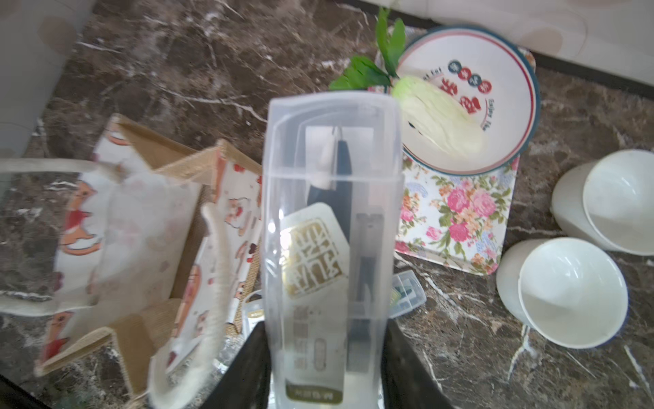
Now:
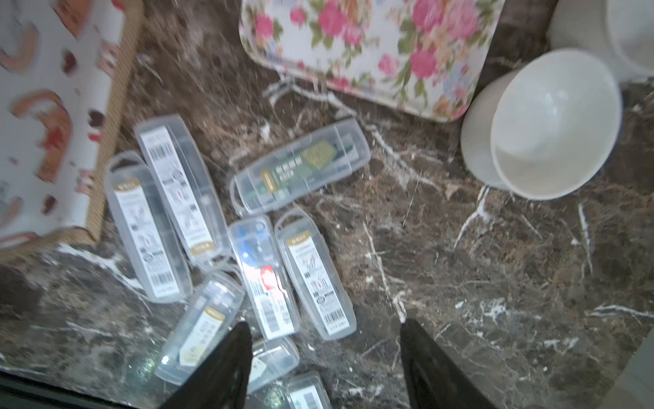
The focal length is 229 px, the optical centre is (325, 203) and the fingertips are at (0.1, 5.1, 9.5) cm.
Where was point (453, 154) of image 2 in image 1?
[492, 296]
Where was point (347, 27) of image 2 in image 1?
[403, 211]
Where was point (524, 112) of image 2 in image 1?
[547, 267]
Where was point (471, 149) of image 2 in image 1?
[506, 297]
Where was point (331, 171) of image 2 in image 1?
[396, 309]
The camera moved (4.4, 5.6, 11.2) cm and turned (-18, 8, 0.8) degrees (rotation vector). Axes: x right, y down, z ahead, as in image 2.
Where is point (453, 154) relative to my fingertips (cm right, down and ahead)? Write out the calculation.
Match in image 1: (492, 296)
Lens distortion: small, but non-square pixels can throw off triangulation
Depth by eye ≈ 23.7 cm
Right of the camera ≈ 13.2 cm
Down from the camera ≈ -4.7 cm
From the fingertips = (right, down, depth) − fingertips = (13.2, -4.7, 23.7) − (0.1, 5.1, 9.5) = (13.1, -9.8, 14.2) cm
Would the fingertips close on that exact spot? no
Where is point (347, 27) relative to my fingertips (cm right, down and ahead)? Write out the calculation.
Match in image 1: (403, 211)
Lens distortion: small, but non-square pixels can throw off triangulation
Depth by eye ≈ 20.7 cm
Right of the camera ≈ 2.0 cm
Down from the camera ≈ -14.9 cm
From the fingertips = (right, down, depth) − fingertips = (2.0, -14.9, 20.7) − (0.1, 5.1, 9.5) = (1.9, -20.0, 11.2) cm
Would the fingertips close on that exact spot? no
